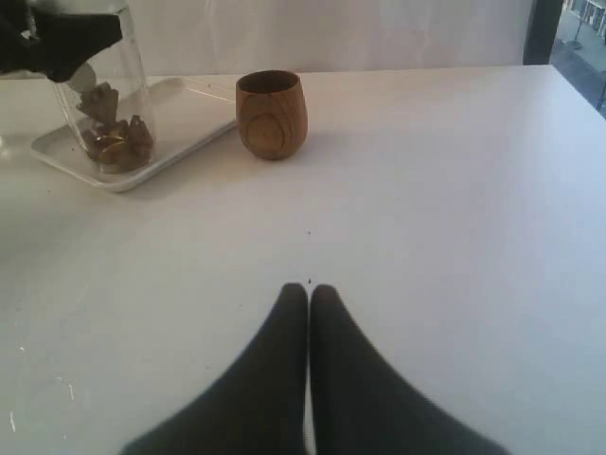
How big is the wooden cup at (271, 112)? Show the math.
Real span ≈ 9.1 cm
Endpoints: (271, 70), (271, 160)
Apparent span = 160 - 70 = 90 px
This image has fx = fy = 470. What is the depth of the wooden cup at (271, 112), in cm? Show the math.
Depth = focal length × real span / apparent span = 470 × 9.1 / 90 = 47.5 cm
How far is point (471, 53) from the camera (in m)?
0.655
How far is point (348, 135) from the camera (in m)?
0.519
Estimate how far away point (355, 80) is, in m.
0.655
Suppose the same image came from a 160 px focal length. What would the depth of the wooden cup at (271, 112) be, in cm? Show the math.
Depth = focal length × real span / apparent span = 160 × 9.1 / 90 = 16.2 cm
